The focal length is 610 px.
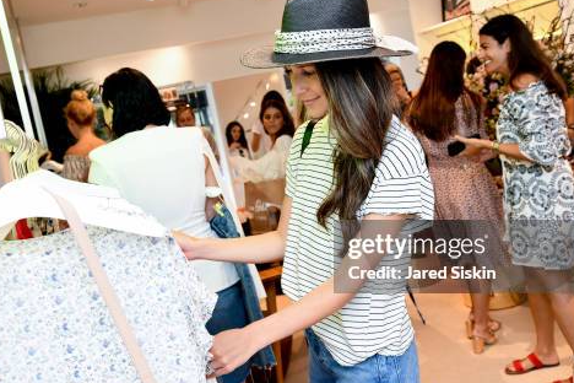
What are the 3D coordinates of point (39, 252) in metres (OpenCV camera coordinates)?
(-0.41, 0.10, 1.00)

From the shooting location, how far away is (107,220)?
965 mm

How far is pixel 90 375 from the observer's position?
3.34 feet

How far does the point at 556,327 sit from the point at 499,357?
0.51 metres

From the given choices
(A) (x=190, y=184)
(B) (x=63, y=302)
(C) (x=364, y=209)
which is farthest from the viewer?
(A) (x=190, y=184)

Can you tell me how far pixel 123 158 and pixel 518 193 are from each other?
70.4 inches

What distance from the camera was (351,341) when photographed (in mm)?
1410

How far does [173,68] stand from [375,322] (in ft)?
20.6

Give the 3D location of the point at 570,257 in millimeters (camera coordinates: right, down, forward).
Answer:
(1269, 292, 2801)

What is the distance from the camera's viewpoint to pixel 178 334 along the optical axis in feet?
3.44

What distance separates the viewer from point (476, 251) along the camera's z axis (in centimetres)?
280

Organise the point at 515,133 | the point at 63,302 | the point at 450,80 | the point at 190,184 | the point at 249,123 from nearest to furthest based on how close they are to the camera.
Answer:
1. the point at 63,302
2. the point at 190,184
3. the point at 515,133
4. the point at 450,80
5. the point at 249,123

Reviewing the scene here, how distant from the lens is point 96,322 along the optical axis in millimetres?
1018

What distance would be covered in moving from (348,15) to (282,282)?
686mm

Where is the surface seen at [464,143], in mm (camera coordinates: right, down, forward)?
(926, -255, 3238)

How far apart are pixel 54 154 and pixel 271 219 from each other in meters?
3.69

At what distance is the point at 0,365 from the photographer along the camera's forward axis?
98cm

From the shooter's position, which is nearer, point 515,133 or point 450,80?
point 515,133

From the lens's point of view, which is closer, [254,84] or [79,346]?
[79,346]

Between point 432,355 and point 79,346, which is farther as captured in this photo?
point 432,355

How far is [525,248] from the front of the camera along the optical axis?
9.57 ft

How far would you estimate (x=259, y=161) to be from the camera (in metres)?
3.76

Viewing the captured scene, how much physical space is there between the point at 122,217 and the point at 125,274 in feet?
0.33
